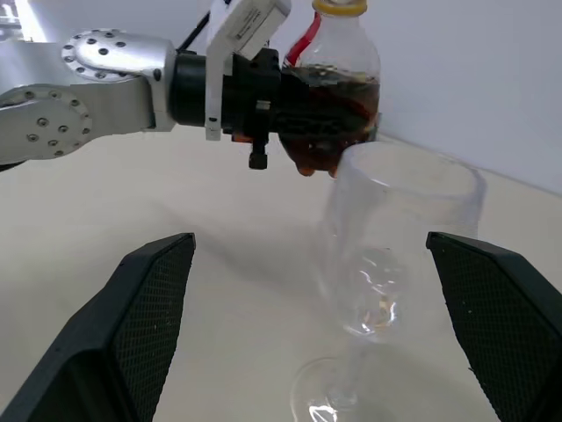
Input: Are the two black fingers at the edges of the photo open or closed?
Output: Open
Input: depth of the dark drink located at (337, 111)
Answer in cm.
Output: 23.8 cm
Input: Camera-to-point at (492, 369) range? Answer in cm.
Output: 7.4 cm
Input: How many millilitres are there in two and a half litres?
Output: 2,500 millilitres
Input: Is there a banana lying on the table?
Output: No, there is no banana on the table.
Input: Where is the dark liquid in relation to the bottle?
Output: The dark liquid is inside the bottle.
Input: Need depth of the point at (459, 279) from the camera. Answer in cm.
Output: 8.8 cm
